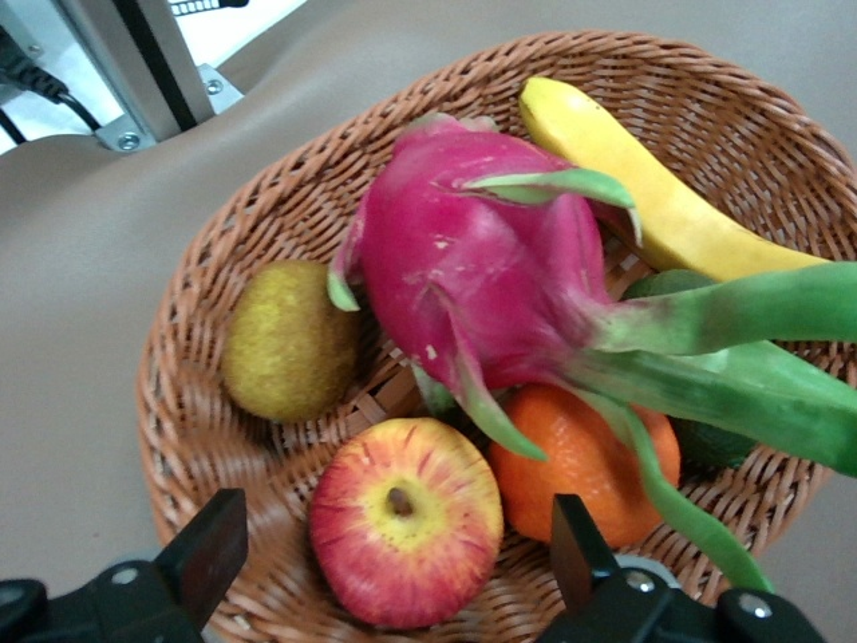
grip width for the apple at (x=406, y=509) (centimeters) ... 7
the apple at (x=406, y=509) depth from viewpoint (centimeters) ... 18
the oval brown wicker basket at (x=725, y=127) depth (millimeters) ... 279
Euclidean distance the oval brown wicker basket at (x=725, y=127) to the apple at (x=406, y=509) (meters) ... 0.26
